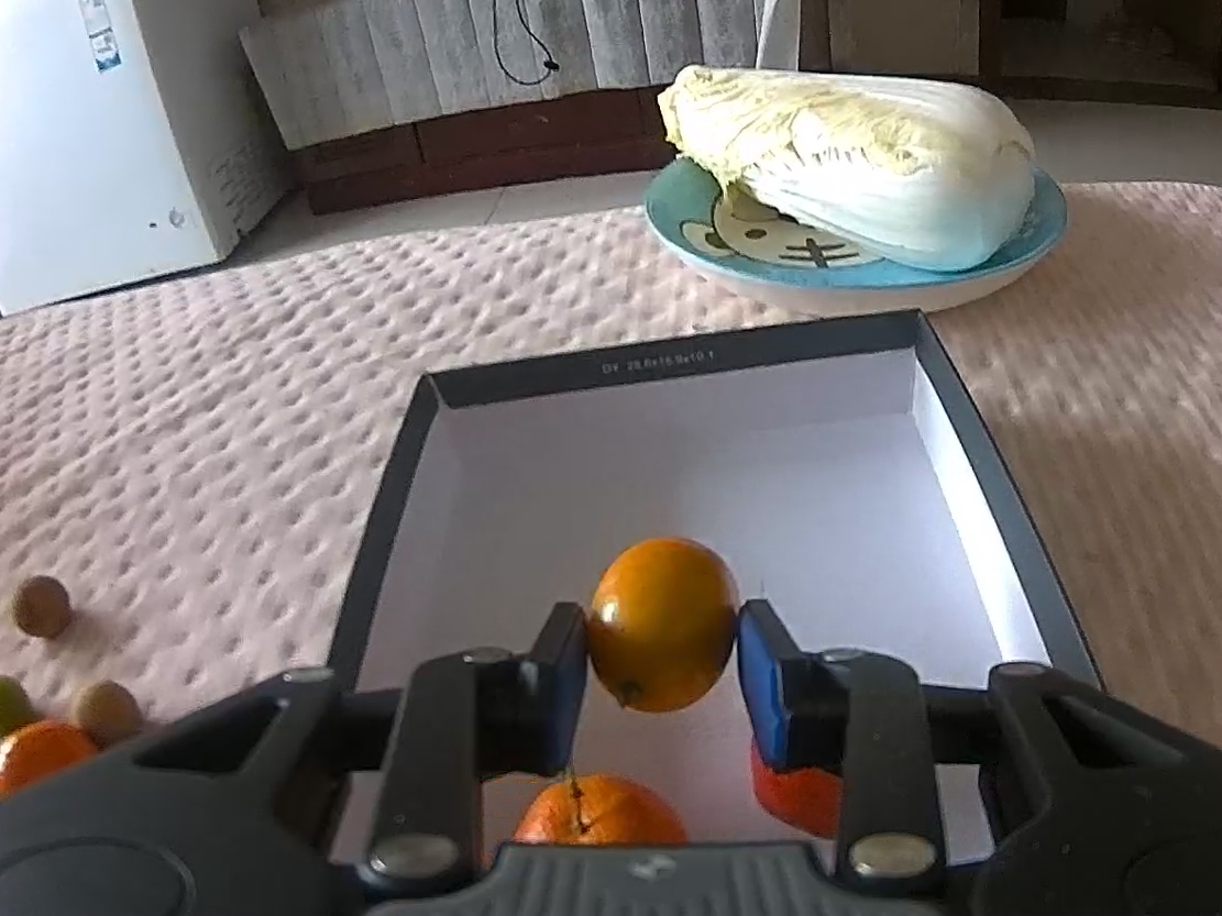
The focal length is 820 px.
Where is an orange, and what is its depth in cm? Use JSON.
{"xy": [664, 600], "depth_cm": 12.6}
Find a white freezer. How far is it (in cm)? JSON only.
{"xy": [102, 144], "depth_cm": 142.3}
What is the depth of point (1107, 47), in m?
2.240
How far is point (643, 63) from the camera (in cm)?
153.5
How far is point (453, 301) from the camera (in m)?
0.398
